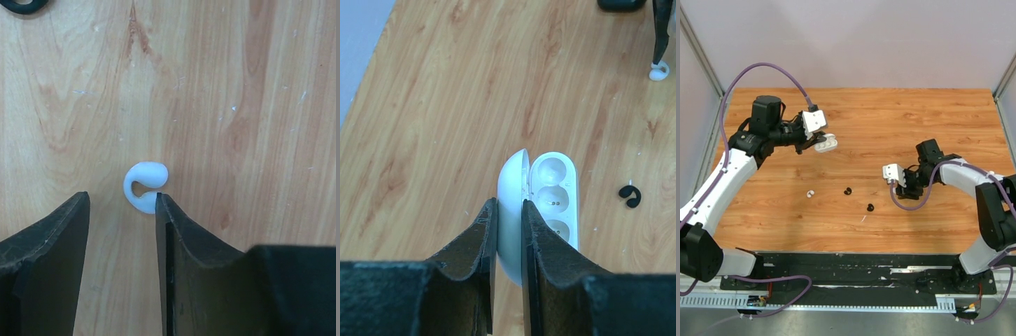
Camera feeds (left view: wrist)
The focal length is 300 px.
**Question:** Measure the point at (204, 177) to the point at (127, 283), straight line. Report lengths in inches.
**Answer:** 3.0 inches

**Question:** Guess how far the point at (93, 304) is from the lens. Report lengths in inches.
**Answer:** 6.7 inches

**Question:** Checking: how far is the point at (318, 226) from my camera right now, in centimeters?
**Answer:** 19.4 centimeters

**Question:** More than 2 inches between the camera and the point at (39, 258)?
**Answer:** yes

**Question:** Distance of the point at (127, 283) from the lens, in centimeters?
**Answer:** 17.2 centimeters

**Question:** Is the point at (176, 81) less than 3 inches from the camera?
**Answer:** no

